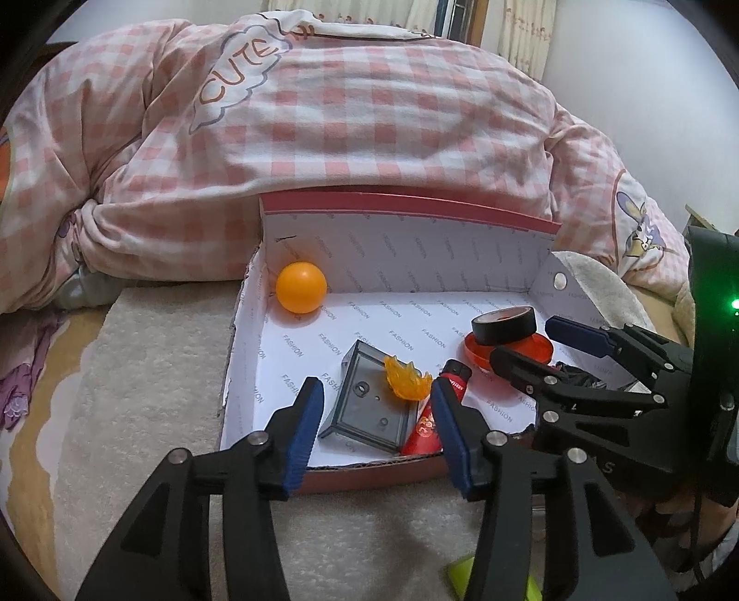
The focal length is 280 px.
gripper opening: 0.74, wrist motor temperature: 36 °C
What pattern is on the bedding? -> The bedding has a pink and white checked pattern.
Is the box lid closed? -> No, the box is open and its contents can be seen.
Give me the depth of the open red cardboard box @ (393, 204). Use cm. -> Approximately 19.7 centimetres.
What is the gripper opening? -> The gripper opening reads 0.74.
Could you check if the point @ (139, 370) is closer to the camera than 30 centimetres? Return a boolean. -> True
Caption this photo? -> Robot grippers reach toward an open box of small objects in front of a heap of bedding.
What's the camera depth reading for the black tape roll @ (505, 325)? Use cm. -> Approximately 17.3 centimetres.
